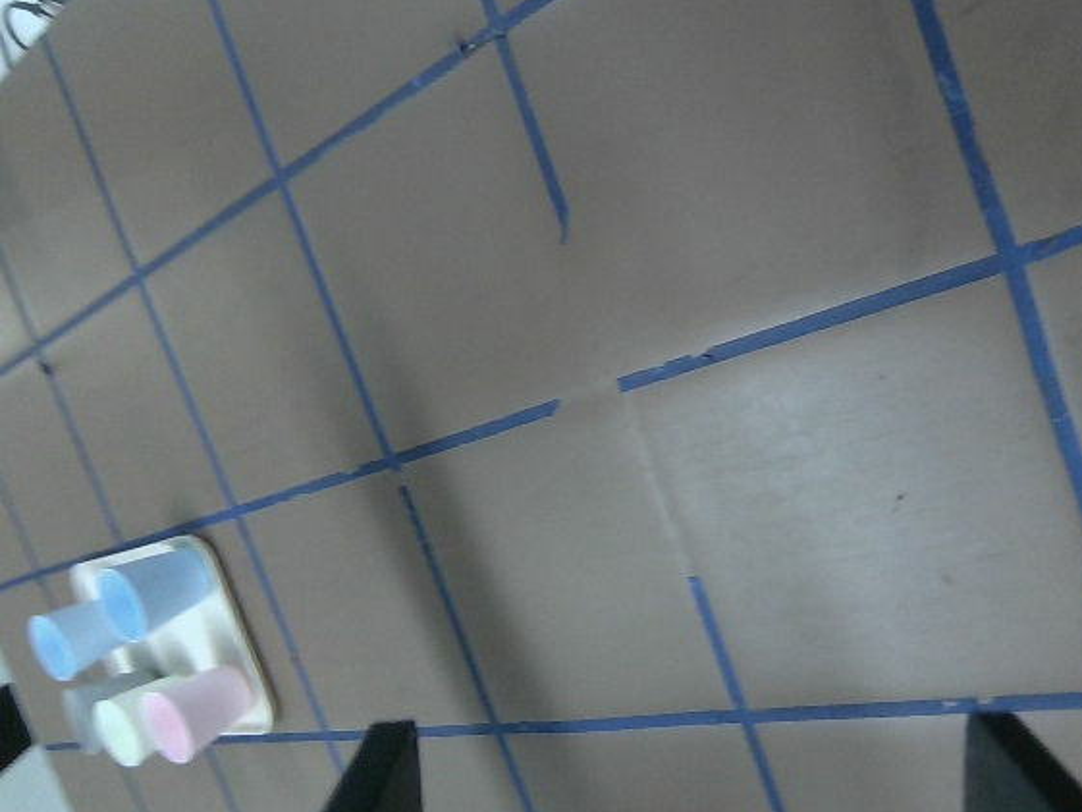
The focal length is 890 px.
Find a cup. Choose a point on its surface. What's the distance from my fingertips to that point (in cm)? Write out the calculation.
Where the fingertips would meet: at (688, 742), depth ≈ 16.0 cm
Cup: at (195, 710), depth ≈ 86.8 cm
Forward = object depth − fingertip depth = 86.8 − 16.0 = 70.8 cm
Right of the fingertips ≈ -43.3 cm
Down from the fingertips ≈ 23.7 cm
Straight-line distance = √(forward² + right² + down²) = √(70.8² + (-43.3)² + 23.7²) = 86.3 cm
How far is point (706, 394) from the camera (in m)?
0.56
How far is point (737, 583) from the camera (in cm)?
58.1
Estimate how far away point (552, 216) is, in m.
0.58
